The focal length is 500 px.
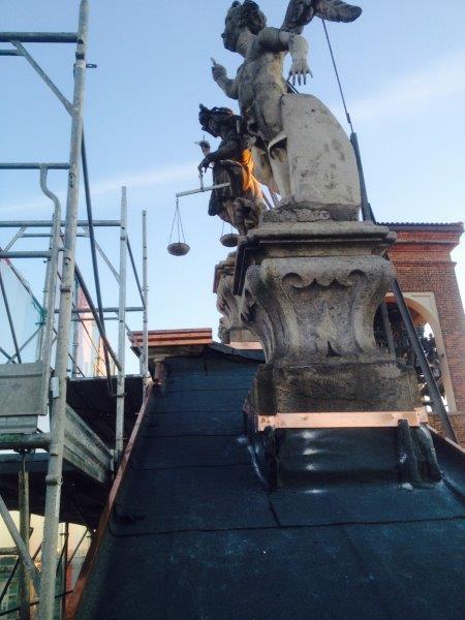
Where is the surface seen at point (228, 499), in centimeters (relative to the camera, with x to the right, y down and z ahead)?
(-2, 97, 256)

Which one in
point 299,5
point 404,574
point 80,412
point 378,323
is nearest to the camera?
point 404,574

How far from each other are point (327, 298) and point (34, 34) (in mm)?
2164

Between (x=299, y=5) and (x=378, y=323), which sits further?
(x=378, y=323)

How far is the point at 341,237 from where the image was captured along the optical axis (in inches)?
129

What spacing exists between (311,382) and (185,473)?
88 centimetres

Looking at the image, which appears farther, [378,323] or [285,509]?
[378,323]

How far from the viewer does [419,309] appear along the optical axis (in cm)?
1591

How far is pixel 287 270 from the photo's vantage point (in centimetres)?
316

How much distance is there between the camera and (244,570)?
202 cm

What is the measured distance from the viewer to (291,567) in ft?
6.69

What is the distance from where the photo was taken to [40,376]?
203cm

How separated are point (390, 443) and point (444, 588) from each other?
0.93 m

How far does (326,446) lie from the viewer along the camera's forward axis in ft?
9.08

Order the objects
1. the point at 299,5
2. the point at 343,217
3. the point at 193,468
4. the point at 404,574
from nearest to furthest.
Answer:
1. the point at 404,574
2. the point at 193,468
3. the point at 343,217
4. the point at 299,5

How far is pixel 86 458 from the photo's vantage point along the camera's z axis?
2.39 metres

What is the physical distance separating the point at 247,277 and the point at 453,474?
1.72 m

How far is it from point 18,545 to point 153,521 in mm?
735

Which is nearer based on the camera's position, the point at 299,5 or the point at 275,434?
the point at 275,434

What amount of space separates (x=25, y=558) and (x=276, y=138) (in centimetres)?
329

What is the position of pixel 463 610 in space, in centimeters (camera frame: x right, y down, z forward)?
(83, 109, 182)

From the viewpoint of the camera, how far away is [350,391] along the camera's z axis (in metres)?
2.88

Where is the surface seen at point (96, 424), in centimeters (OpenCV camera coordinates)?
(-148, 125, 549)
